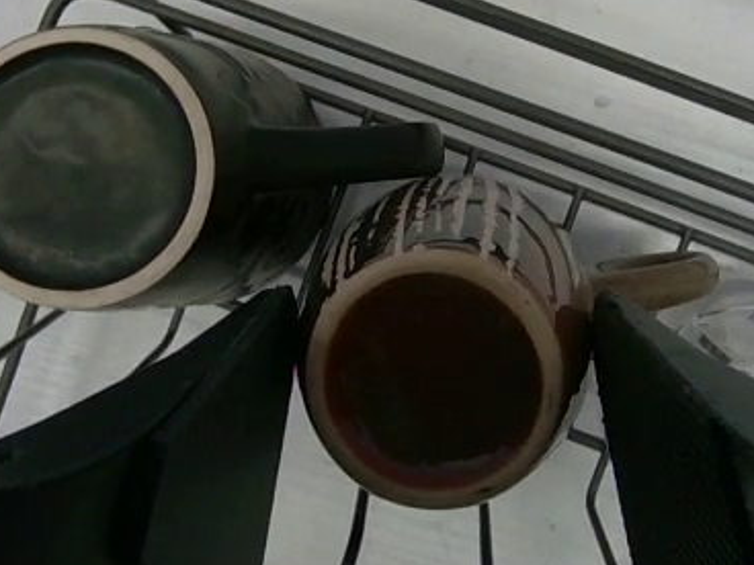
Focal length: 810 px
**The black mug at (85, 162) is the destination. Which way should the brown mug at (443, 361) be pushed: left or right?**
left

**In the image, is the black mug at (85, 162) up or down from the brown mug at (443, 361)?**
up

